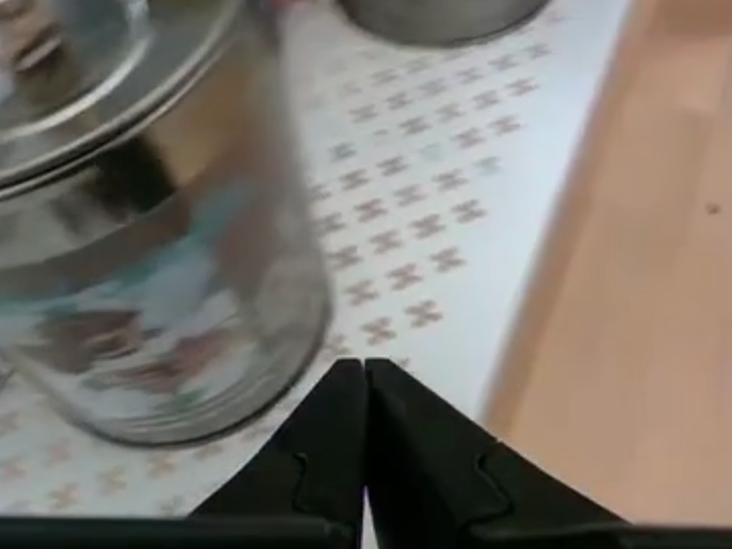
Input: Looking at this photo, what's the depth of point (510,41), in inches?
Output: Maybe 8.3 inches.
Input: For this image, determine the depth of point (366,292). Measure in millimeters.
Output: Around 165 millimeters.
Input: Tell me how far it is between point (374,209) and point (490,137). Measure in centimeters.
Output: The distance is about 4.0 centimeters.
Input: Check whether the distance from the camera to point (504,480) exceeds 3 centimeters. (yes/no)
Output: yes
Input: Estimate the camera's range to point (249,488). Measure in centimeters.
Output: About 6.2 centimeters.
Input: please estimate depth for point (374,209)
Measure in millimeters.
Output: Depth: 179 millimeters.
